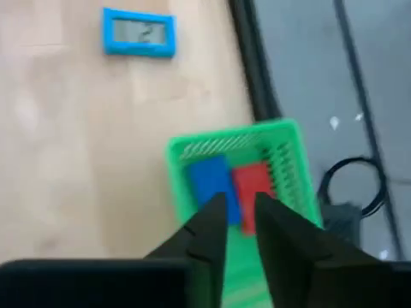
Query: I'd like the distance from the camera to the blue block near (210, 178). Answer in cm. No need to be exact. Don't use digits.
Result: Twenty-five centimetres
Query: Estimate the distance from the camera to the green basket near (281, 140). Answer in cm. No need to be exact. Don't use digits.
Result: Twenty-four centimetres
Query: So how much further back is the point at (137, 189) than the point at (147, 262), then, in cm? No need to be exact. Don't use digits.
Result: Twenty-one centimetres
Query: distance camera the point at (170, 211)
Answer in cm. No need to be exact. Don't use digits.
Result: Twenty-five centimetres
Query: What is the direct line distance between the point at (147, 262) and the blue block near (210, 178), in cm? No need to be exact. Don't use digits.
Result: Twenty-one centimetres
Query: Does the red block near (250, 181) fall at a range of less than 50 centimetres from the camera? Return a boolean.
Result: True
